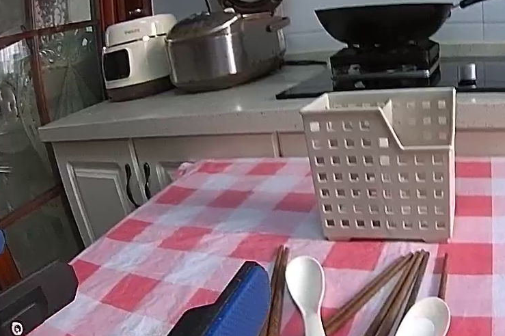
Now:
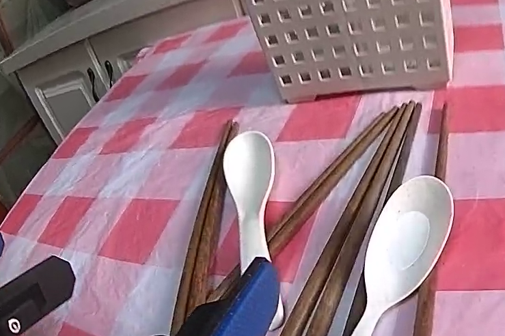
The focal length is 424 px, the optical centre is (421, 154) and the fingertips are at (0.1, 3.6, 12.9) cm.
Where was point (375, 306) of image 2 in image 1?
out of view
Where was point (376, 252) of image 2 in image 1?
out of view
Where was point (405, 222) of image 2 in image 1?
[419, 324]
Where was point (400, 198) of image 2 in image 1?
[416, 309]
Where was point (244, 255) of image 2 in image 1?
out of view
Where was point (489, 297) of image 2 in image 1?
out of view
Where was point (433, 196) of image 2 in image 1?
[437, 310]
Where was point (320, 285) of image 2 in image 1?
out of view
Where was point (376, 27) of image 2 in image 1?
[403, 196]
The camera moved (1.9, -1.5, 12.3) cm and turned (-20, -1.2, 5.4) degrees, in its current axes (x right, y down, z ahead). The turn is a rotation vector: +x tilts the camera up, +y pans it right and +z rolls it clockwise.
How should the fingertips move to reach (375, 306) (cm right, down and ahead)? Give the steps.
In image 1: out of view, so can't triangulate
Estimated depth ~ 17.5 cm
Right of the camera ~ -2.0 cm
Down from the camera ~ 6.6 cm
Offset = (right, down, depth) - fingertips = (-2.0, 6.6, 17.5) - (0.1, 3.6, 12.9) = (-2.1, 3.0, 4.6) cm
If I closed now, would that point be between the fingertips? no
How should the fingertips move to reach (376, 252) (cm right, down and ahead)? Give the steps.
In image 1: out of view, so can't triangulate
Estimated depth ~ 18.9 cm
Right of the camera ~ -2.1 cm
Down from the camera ~ 4.5 cm
Offset = (right, down, depth) - fingertips = (-2.1, 4.5, 18.9) - (0.1, 3.6, 12.9) = (-2.2, 0.9, 6.0) cm
If I closed now, would that point be between the fingertips? no
